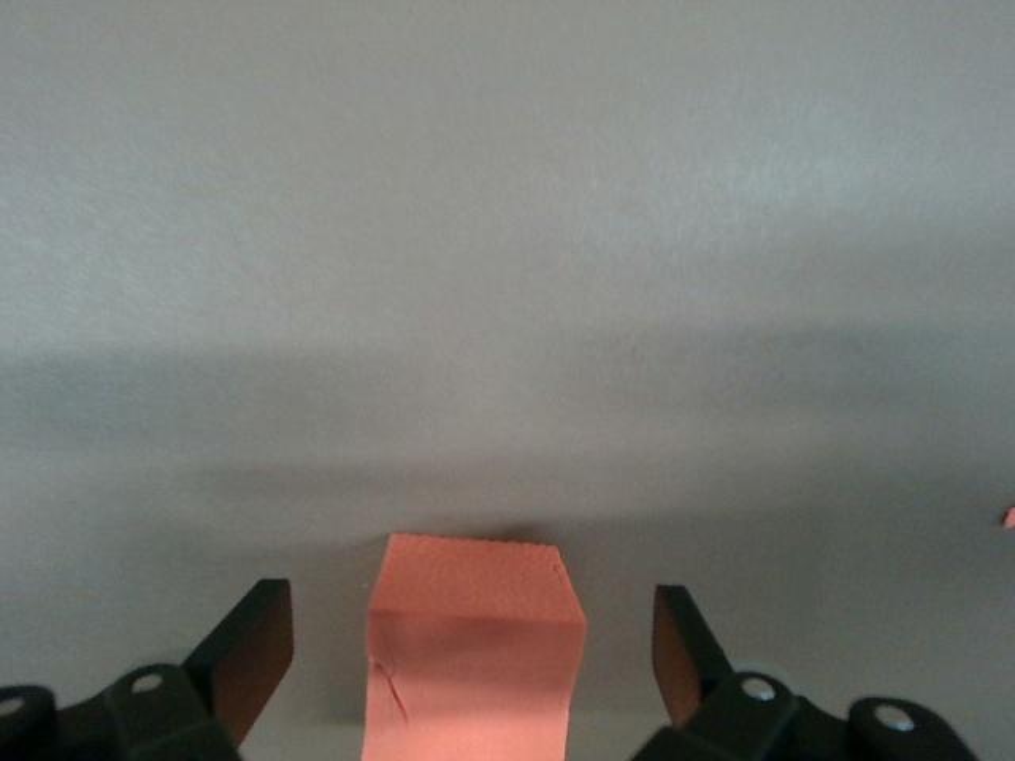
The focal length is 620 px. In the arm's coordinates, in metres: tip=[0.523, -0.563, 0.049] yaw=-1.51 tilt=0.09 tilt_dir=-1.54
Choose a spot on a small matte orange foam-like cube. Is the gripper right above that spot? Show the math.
Small matte orange foam-like cube: pixel (473, 650)
Where the gripper would land: (473, 619)
Error right in the picture ≈ 0.000 m
Error up in the picture ≈ -0.004 m
Picture right, in the arm's axes = (cos(yaw), sin(yaw)) = (cos(-1.51), sin(-1.51)) = (0.061, -0.998)
Picture up, in the arm's axes = (-sin(yaw), cos(yaw)) = (0.998, 0.061)
Move = error right * picture right + error up * picture up = 0.000 * (0.061, -0.998) + (-0.004) * (0.998, 0.061) = (-0.004, 0.000) m
Goal = tip + move = (0.523, -0.563) + (-0.004, 0.000) = (0.519, -0.563) m
Length of the move = sqrt((-0.004)^2 + 0.000^2) = 0.004 m
Lined up (within 0.02 m)? 0.004 < 0.02, so yes
